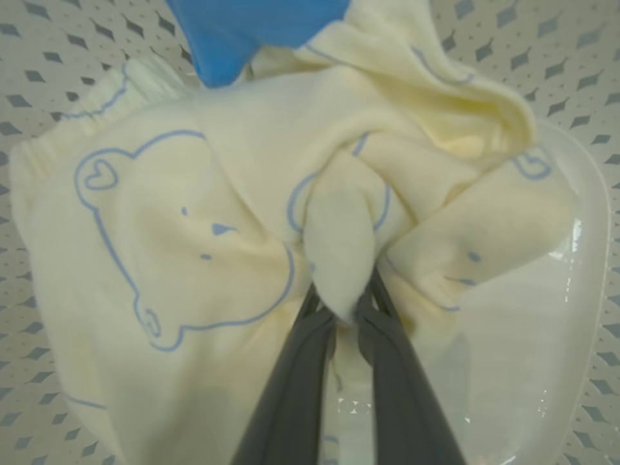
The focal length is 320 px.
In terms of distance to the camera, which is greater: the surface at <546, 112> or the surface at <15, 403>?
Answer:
The surface at <15, 403>
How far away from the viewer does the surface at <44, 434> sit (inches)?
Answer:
Approximately 5.7 inches
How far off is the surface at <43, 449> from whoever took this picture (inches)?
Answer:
Approximately 5.5 inches
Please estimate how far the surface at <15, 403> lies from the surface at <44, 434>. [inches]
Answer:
Approximately 0.7 inches
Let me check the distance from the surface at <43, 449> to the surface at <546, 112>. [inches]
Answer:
Approximately 9.5 inches
